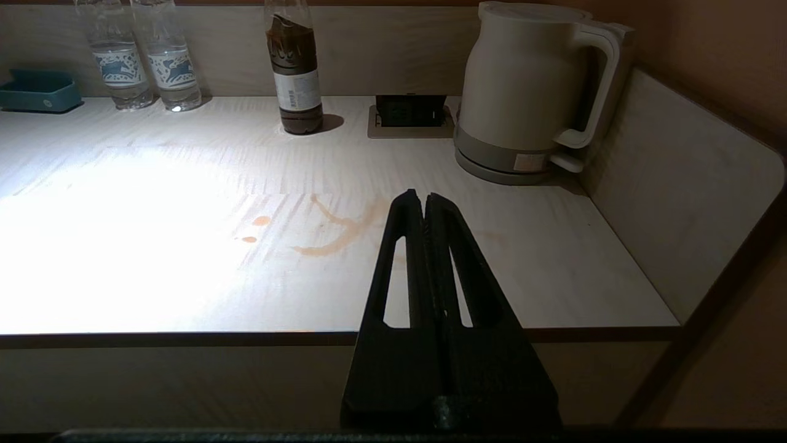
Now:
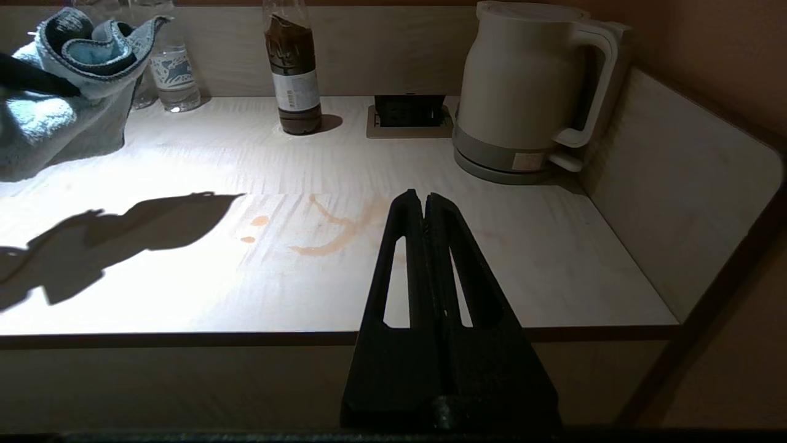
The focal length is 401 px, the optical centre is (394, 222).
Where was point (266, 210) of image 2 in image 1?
[268, 210]
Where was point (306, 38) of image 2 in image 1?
[308, 38]
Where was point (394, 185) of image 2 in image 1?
[395, 185]
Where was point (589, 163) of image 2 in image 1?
[590, 164]
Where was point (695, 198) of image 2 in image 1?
[697, 200]
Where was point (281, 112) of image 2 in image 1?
[283, 111]
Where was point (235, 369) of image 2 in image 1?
[236, 369]
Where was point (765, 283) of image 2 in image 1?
[767, 285]
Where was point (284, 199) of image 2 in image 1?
[285, 199]
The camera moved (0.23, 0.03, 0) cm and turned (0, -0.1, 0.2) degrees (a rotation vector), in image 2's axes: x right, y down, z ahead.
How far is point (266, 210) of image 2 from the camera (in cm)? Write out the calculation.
In image 1: (268, 210)
Lens distortion: small
Corrected for the turn = (268, 210) rotated by (0, 0.1, -0.2) degrees = (269, 210)
Parallax in x = 269 - 266 = 3 px, too small to triangulate
Depth ~ 45.5 cm
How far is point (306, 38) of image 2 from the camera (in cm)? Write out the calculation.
In image 1: (308, 38)
Lens distortion: small
Corrected for the turn = (308, 38) rotated by (0, 0.1, -0.2) degrees = (308, 38)
Parallax in x = 308 - 306 = 2 px, too small to triangulate
Depth ~ 53.8 cm
